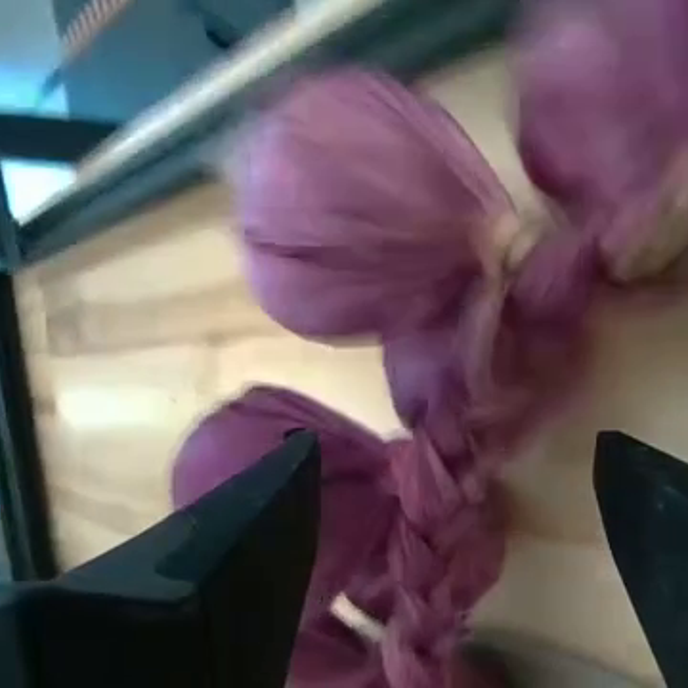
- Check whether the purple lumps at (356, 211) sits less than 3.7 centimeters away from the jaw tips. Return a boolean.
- False
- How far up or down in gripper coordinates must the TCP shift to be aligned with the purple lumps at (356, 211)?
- Up: 4.0 centimeters
